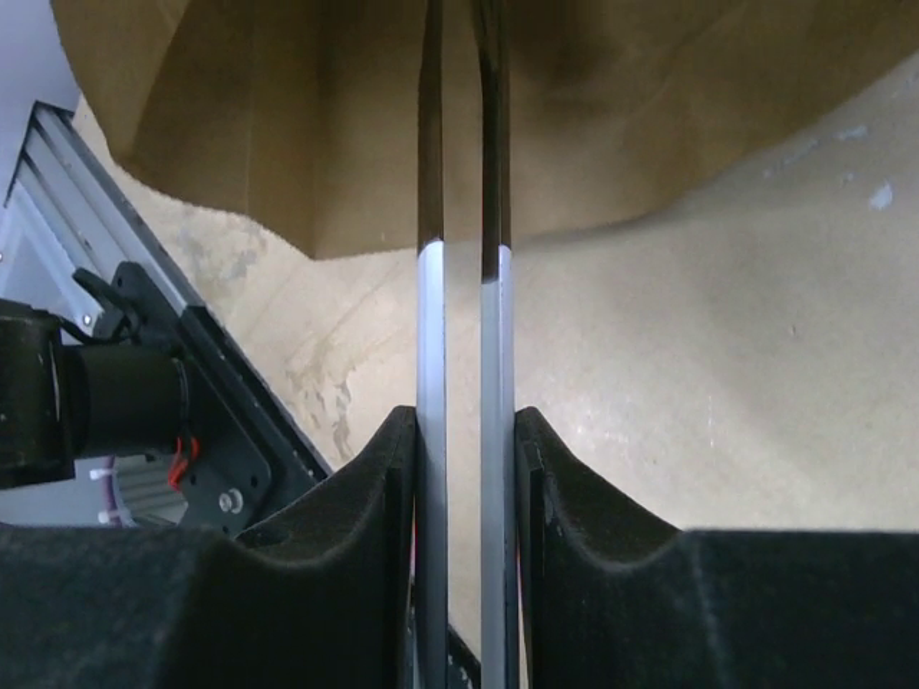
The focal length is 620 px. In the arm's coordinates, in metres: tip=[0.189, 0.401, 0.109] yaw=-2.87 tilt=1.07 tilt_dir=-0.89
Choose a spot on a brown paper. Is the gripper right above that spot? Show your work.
Brown paper: pixel (728, 58)
Going straight down, the gripper lands at: (623, 404)
Error right in the image ≈ 0.040 m
Error up in the image ≈ 0.115 m
Image right, in the arm's axes = (cos(yaw), sin(yaw)) = (cos(-2.87), sin(-2.87)) = (-0.963, -0.268)
Image up, in the arm's axes = (-sin(yaw), cos(yaw)) = (0.268, -0.963)
Move = error right × image right + error up × image up = 0.040 × (-0.963, -0.268) + 0.115 × (0.268, -0.963) = (-0.008, -0.121) m
Goal = tip + move = (0.189, 0.401) + (-0.008, -0.121) = (0.181, 0.280) m
Length of the move = √((-0.008)² + (-0.121)²) = 0.121 m
Lined up (within 0.02 m)? 0.121 ≥ 0.02, so no
